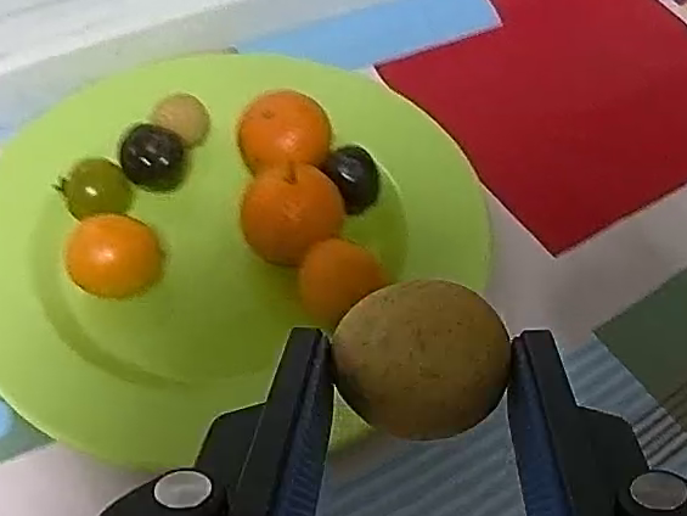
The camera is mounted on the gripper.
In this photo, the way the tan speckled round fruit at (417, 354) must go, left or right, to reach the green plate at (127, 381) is left.
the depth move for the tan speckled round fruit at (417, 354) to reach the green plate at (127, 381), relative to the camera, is farther
